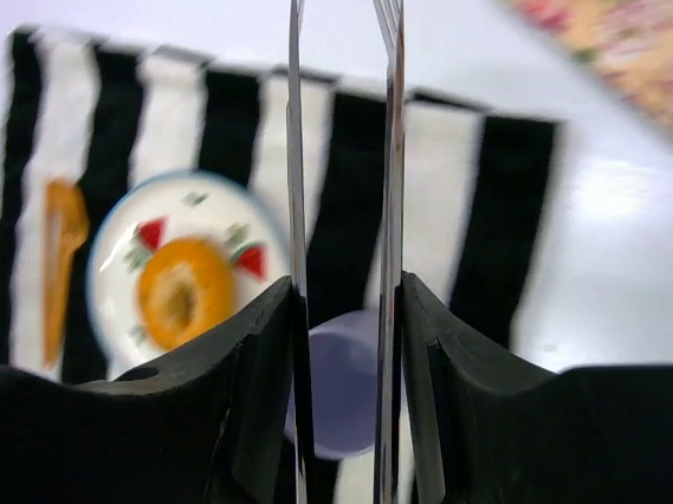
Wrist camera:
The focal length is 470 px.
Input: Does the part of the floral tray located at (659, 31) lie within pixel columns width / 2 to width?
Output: Yes.
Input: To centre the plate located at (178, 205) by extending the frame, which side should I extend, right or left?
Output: Left.
